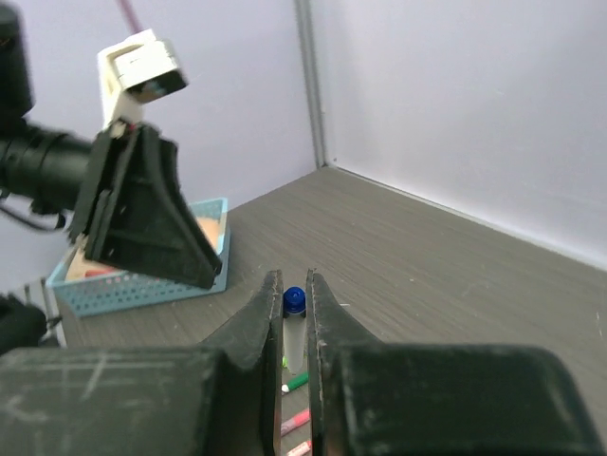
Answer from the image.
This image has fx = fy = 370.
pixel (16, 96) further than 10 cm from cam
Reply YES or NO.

YES.

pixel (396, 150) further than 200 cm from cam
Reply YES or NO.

NO.

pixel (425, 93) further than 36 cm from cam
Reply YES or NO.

YES.

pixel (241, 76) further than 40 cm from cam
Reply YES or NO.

YES.

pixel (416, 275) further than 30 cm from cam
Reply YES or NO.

YES.

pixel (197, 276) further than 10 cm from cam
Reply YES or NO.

YES.

